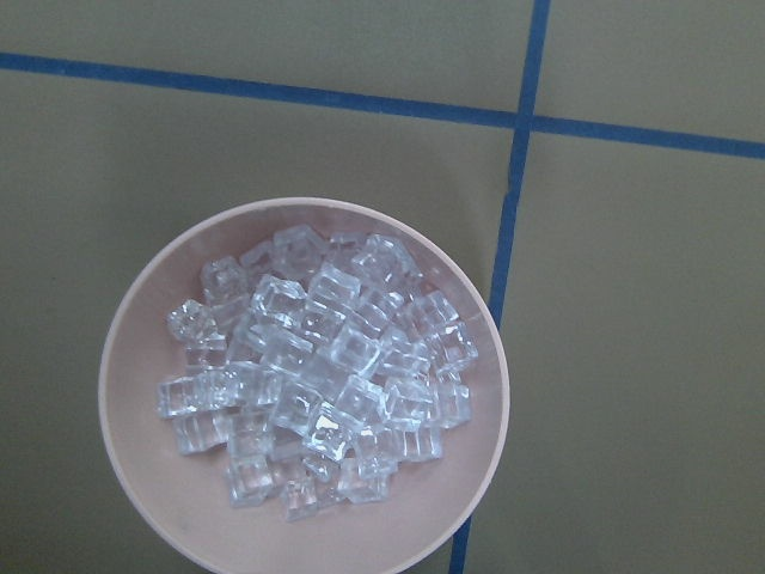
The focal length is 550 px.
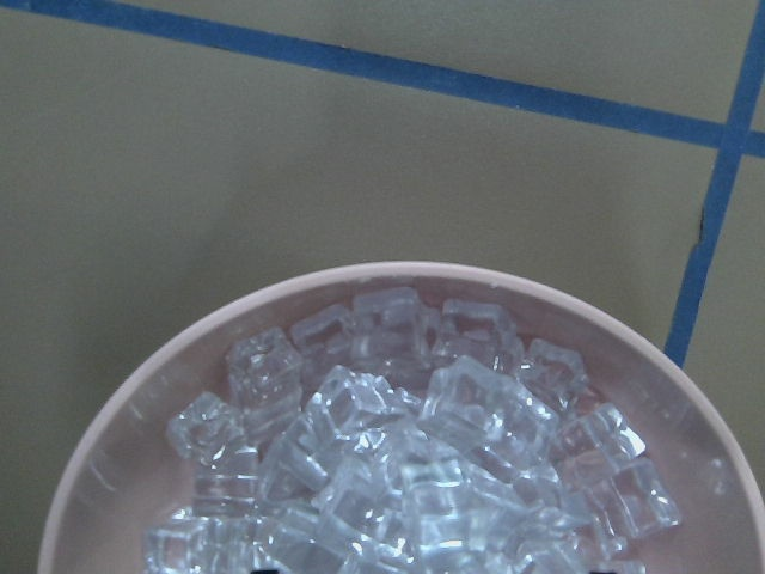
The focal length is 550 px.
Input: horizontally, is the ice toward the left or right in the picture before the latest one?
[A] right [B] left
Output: [B]
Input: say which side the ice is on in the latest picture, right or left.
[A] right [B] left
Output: [B]
